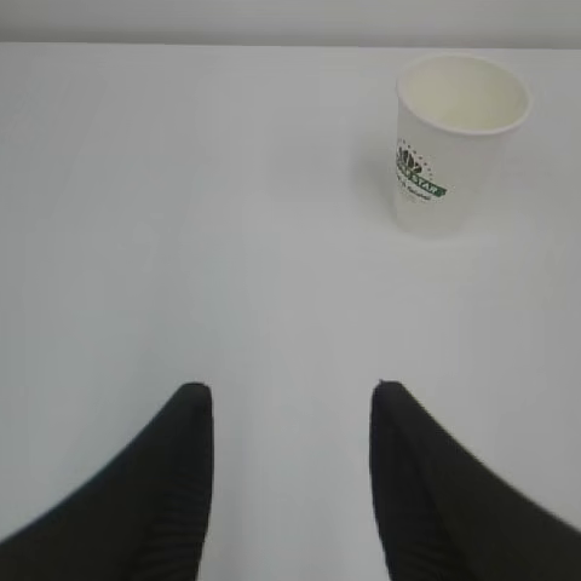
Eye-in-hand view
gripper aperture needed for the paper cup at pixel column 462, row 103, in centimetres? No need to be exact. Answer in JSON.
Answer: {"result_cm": 7}
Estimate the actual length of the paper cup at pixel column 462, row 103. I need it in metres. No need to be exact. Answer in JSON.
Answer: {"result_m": 0.12}
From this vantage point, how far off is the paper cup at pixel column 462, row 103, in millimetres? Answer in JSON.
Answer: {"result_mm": 439}
